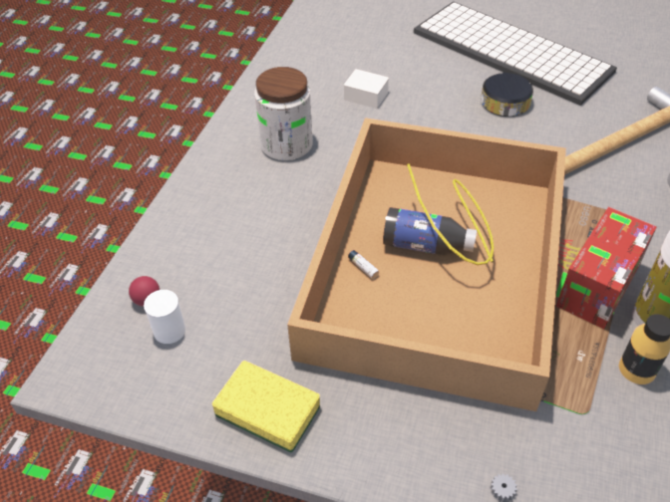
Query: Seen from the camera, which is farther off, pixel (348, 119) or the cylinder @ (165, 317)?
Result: pixel (348, 119)
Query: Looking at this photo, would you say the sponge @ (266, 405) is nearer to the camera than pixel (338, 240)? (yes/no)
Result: yes
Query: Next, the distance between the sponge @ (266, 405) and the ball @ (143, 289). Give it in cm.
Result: 23.6 cm
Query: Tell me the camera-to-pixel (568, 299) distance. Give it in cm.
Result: 92.9 cm
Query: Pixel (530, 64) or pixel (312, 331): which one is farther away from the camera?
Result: pixel (530, 64)
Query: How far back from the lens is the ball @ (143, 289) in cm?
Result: 94.1 cm
